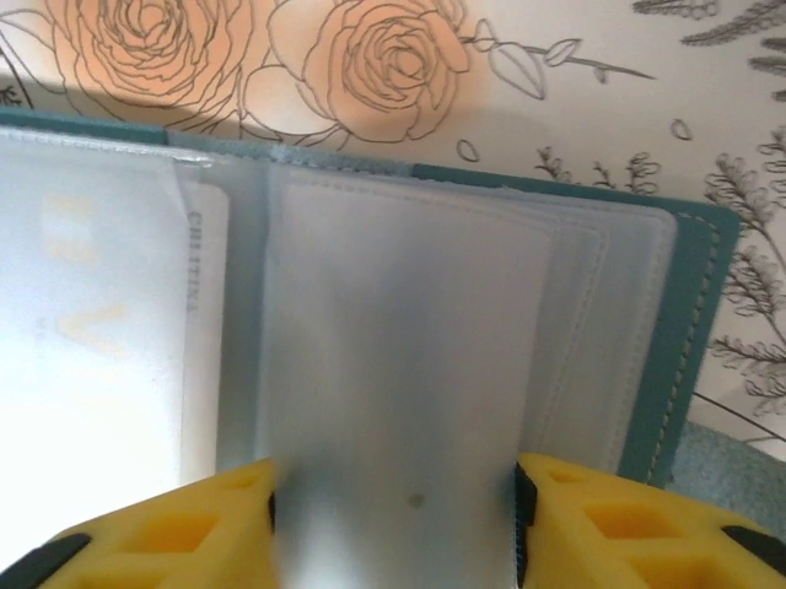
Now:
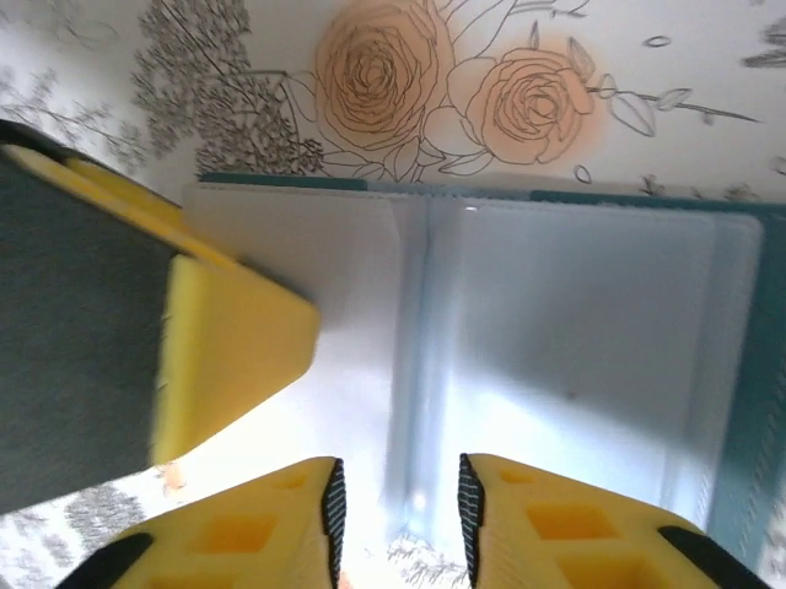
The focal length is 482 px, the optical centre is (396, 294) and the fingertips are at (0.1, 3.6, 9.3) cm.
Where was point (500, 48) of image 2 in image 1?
out of view
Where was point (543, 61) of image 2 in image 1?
[399, 2]
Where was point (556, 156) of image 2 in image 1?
[432, 129]
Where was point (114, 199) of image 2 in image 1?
out of view
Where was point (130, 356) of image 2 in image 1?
out of view
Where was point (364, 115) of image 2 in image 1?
[145, 82]
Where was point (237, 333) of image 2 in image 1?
out of view
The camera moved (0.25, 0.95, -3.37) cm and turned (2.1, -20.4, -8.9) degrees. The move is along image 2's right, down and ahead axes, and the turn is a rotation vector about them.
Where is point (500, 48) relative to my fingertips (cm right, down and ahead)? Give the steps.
Same point in image 1: out of view, so can't triangulate
Depth ≈ 11.2 cm
Right of the camera = (x - centre x) × depth / focal length = (500 - 396) × 11.2 / 482 = 2.4 cm
Down from the camera = (y - centre y) × depth / focal length = (48 - 294) × 11.2 / 482 = -5.7 cm
Offset = (right, down, depth) - fingertips = (2.4, -5.7, 11.2) - (0.1, 3.6, 9.3) = (2.3, -9.3, 1.9) cm
Between the fingers? no
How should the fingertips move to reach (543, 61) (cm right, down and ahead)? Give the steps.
Same point in image 1: (399, 2)
Lens distortion: small
Without the rotation = (399, 2) rotated by (-2.1, 20.4, 8.9) degrees = (625, 20)
Disparity in x = 625 - 543 = 82 px
Pixels from centre = 625 - 396 = 229 px
Depth = (focal length × move right - pixels from centre × move ahead) / disparity = (482 × 0.25 - 229 × (-3.37)) / 82 = (120.5 - (-771.73)) / 82 = 892.23 / 82 = 10.9 cm
Right of the camera = (x - centre x) × depth / focal length = (543 - 396) × 10.9 / 482 = 3.3 cm
Down from the camera = (y - centre y) × depth / focal length = (61 - 294) × 10.9 / 482 = -5.3 cm
Offset = (right, down, depth) - fingertips = (3.3, -5.3, 10.9) - (0.1, 3.6, 9.3) = (3.2, -8.9, 1.6) cm
Between the fingers? no
